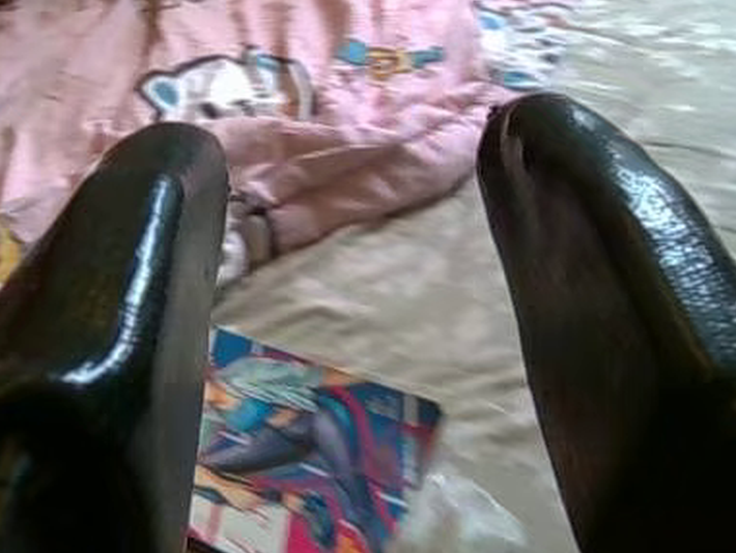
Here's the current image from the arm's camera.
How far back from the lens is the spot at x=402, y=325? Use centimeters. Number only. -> 60.9
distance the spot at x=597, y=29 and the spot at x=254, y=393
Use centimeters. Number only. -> 67.6
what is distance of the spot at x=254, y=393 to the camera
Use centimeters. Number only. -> 54.4
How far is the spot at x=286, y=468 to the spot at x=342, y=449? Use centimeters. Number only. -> 3.9
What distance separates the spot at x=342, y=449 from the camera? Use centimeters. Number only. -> 51.4
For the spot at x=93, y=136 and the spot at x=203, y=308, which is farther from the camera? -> spot at x=93, y=136
